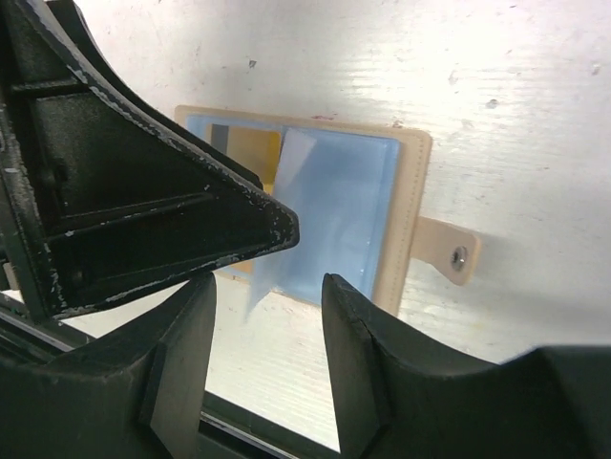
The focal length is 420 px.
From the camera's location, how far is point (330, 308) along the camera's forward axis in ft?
0.401

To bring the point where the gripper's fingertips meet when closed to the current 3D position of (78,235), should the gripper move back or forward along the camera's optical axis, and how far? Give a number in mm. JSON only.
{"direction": "back", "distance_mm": 39}

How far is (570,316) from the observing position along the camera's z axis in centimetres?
19.2

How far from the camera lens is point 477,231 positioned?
20.3cm

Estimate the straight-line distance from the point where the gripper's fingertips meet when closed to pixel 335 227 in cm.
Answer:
8.7

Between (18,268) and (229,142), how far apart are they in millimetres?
166

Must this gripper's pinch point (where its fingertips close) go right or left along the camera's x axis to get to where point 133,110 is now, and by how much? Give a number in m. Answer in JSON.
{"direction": "left", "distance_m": 0.034}

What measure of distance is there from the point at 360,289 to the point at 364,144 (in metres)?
0.076

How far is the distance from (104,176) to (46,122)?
0.020 metres

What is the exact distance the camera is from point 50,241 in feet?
0.342

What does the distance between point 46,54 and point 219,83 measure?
0.162 m

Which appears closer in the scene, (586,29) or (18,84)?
(18,84)

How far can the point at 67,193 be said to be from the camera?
11.3 centimetres

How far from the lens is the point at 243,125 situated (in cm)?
24.8

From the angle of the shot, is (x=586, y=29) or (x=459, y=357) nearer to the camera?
(x=459, y=357)

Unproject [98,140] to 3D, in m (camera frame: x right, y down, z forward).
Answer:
(-0.058, -0.025, 0.112)

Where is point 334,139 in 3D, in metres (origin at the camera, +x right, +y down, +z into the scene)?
(0.015, -0.048, 0.223)

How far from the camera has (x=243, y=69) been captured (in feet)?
0.801

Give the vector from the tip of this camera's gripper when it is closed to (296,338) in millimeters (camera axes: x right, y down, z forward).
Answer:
(8, 48, 105)

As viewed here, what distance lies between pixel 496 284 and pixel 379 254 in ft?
0.186

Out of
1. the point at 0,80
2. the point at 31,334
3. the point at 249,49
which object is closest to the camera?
the point at 0,80

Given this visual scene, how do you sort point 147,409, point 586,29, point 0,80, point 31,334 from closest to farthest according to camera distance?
point 147,409, point 0,80, point 586,29, point 31,334

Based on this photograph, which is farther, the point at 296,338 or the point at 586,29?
the point at 296,338

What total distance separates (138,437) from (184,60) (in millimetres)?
250

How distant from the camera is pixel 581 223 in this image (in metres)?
0.185

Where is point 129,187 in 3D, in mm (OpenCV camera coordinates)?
(-52, -12, 119)

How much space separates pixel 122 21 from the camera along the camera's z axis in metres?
0.279
